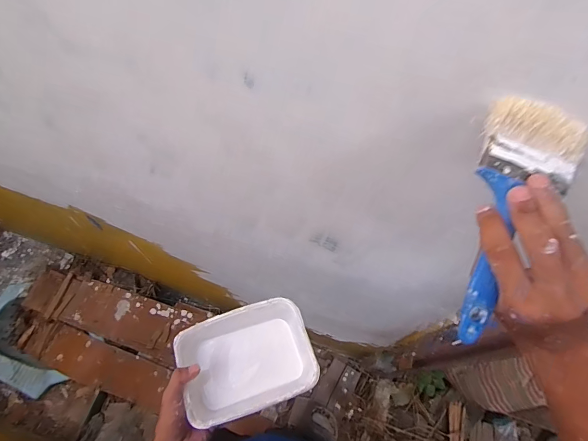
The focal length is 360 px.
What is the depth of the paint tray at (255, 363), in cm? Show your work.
Endpoints: (183, 391), (312, 346)
Real size ~ 18.7 cm
Size in the image = sqrt((312 - 183)**2 + (391 - 346)**2) = 137 px
Depth = focal length * real size / size in the image = 360 * 18.7 / 137 = 49.1 cm
